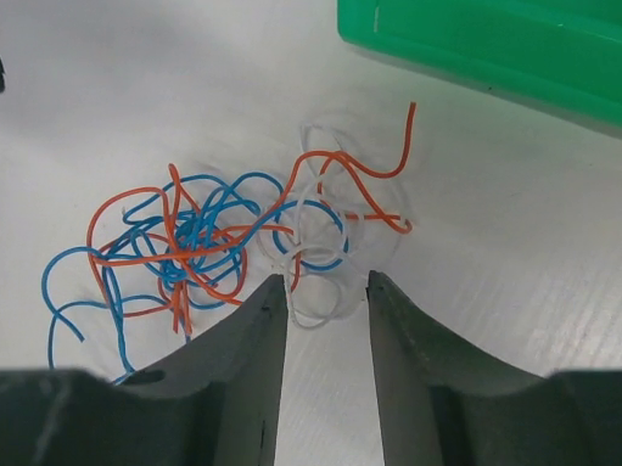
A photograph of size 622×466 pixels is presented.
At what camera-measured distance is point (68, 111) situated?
0.26 meters

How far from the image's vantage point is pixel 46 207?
26.1 cm

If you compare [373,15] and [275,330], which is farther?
[373,15]

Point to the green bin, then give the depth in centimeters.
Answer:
[525, 15], 13.7 centimeters

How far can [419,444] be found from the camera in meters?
0.08

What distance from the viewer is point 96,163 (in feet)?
0.82

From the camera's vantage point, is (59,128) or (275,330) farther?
(59,128)

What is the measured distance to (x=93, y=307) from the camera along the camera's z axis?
0.811 feet

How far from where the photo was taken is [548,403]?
0.04 metres

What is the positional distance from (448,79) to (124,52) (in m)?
0.17

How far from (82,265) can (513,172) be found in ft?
0.70

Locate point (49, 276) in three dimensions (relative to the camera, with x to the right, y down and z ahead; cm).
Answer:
(-14.0, 2.3, 25.9)

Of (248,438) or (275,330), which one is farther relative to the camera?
(275,330)

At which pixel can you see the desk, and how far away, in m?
[100,39], 0.253 m

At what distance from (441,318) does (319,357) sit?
5.4 cm

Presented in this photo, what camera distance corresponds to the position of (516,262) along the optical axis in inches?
6.97

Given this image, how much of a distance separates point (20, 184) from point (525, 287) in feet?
0.87

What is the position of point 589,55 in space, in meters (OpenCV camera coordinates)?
(0.082, -0.052, 0.135)

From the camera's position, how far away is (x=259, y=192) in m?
0.22
